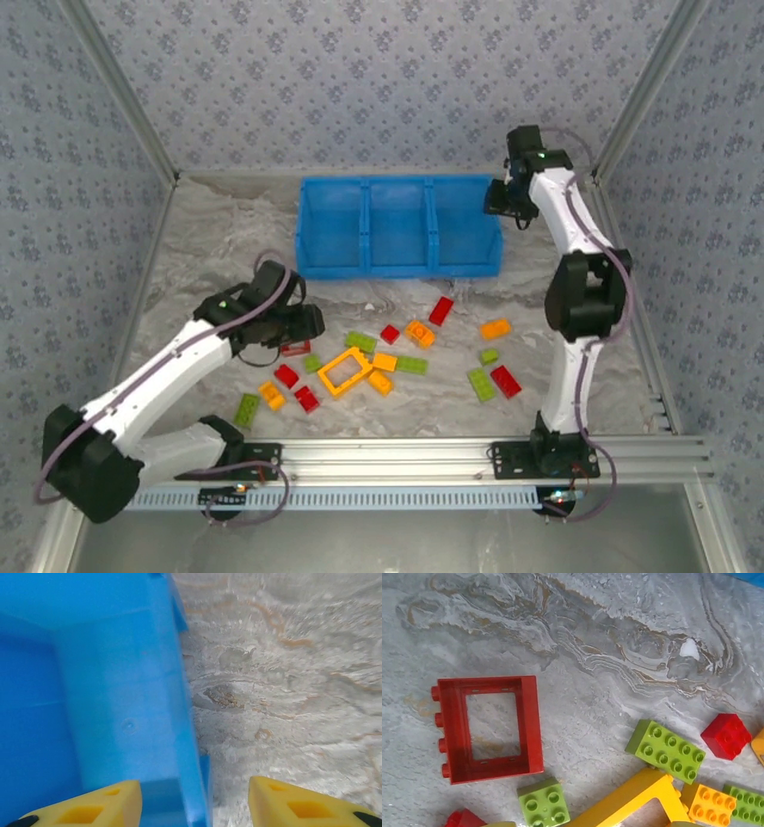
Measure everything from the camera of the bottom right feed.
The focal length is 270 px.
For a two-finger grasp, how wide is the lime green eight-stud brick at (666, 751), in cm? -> 3.2cm.
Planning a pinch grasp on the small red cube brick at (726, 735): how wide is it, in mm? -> 37mm.
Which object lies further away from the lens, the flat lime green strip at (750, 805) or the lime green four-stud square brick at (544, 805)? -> The flat lime green strip.
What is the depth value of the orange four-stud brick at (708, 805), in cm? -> 23.9cm.
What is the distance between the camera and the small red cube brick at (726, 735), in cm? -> 23.8cm.
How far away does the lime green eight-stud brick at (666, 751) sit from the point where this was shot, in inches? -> 8.7in.
